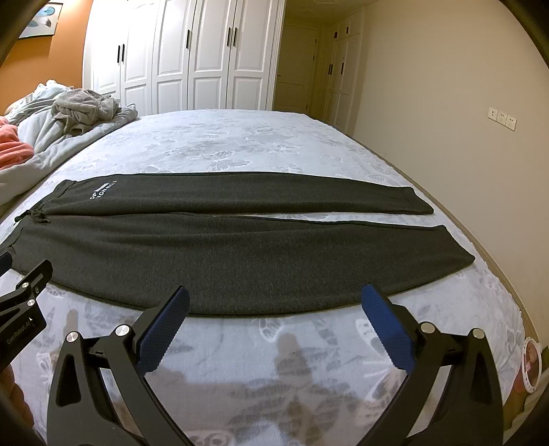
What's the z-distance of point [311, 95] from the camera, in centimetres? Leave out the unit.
362.1

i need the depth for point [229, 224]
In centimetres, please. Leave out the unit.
29.0

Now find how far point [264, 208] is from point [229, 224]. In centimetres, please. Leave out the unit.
6.7

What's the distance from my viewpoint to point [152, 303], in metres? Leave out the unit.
0.179

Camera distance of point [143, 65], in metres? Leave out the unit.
1.407

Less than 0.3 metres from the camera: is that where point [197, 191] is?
no

